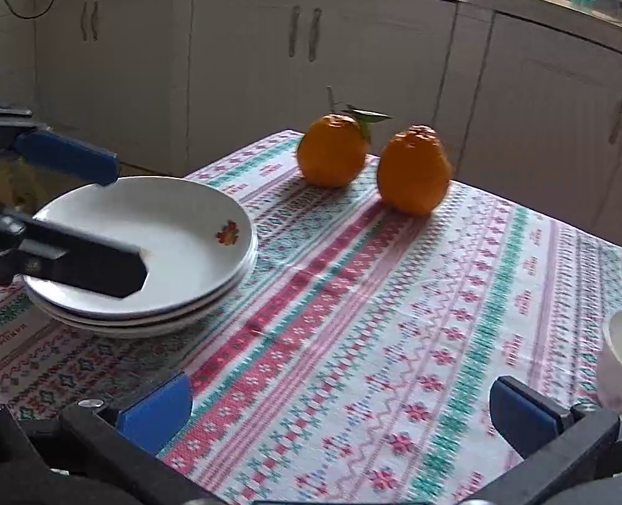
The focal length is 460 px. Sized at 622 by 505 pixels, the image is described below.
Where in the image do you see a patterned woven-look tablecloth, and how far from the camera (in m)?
(359,341), 0.323 m

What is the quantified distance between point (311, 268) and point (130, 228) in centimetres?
16.2

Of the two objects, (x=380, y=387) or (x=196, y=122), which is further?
(x=196, y=122)

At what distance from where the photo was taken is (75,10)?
1.375 m

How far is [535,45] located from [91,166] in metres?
1.009

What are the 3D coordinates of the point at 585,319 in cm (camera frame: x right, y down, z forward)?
(25.1, 6.0, 36.8)

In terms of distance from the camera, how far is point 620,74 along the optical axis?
2.692 ft

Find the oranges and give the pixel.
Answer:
(412,180)

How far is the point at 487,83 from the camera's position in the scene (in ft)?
3.230

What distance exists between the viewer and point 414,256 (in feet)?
1.391

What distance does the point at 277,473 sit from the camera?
0.228m

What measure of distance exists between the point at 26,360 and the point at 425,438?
0.266 metres

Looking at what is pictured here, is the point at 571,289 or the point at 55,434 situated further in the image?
the point at 571,289

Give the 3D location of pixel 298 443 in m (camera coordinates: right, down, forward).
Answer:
(-0.008, 0.108, 0.247)

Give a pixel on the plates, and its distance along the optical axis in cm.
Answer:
[185, 242], 37.9 cm

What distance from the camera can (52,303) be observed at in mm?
255

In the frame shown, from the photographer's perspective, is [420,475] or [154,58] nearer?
[420,475]

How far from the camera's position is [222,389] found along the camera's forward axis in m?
0.274

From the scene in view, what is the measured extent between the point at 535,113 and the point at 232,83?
82.8 cm

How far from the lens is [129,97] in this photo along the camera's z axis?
1461 mm
